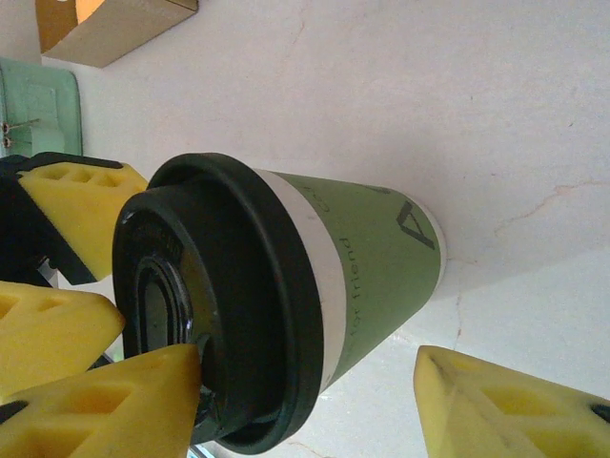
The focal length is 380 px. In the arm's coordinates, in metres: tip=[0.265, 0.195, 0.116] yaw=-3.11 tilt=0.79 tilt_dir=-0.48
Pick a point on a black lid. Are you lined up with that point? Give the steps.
Black lid: pixel (213, 274)
Going straight down, the gripper lands at: (308, 363)
Offset right in the image ≈ -0.006 m
Offset up in the image ≈ 0.025 m
Image right, in the arm's axes = (cos(yaw), sin(yaw)) = (cos(-3.11), sin(-3.11)) = (-1.000, -0.032)
Image up, in the arm's axes = (-sin(yaw), cos(yaw)) = (0.032, -1.000)
Move = offset right · image right + offset up · image up = -0.006 · (-1.000, -0.032) + 0.025 · (0.032, -1.000) = (0.007, -0.025) m
Goal = tip + move = (0.265, 0.195) + (0.007, -0.025) = (0.272, 0.170) m
Distance to move = √(0.007² + (-0.025)²) = 0.026 m
Lined up (within 0.02 m)? 0.026 ≥ 0.02, so no
